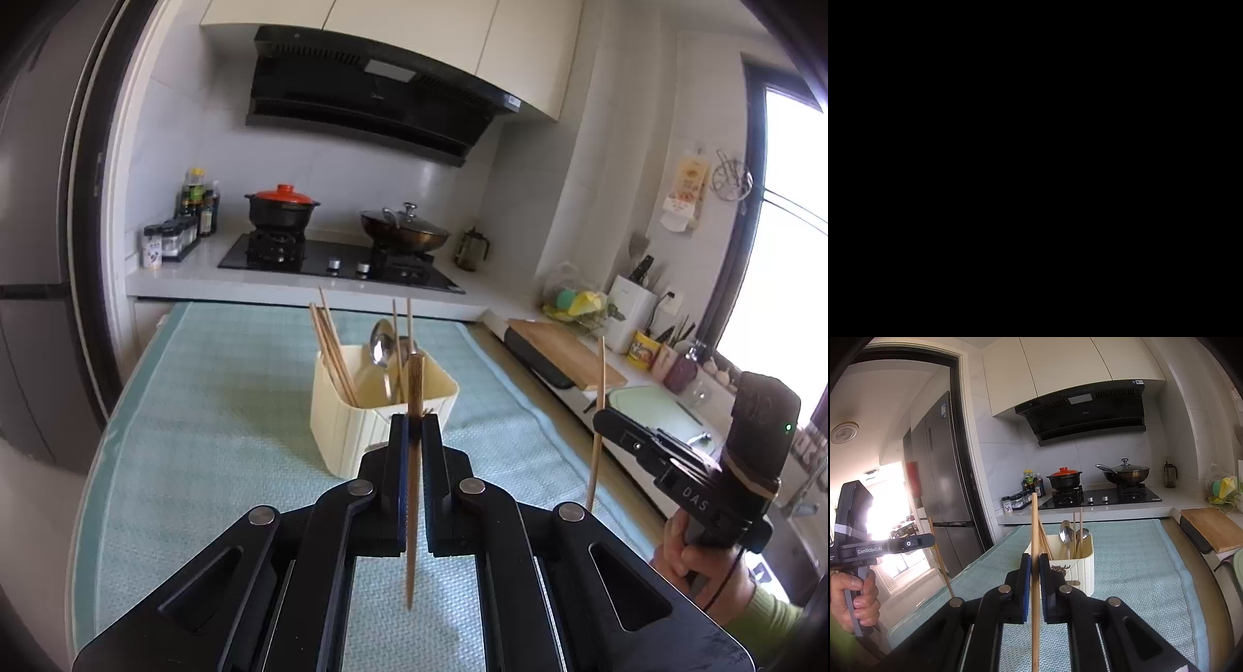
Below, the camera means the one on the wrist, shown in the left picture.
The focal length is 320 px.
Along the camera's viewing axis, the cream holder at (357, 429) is 33 cm out.
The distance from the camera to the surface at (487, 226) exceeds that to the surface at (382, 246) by 26 cm.
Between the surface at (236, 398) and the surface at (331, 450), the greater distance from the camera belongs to the surface at (236, 398).
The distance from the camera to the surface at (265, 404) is 45 cm.
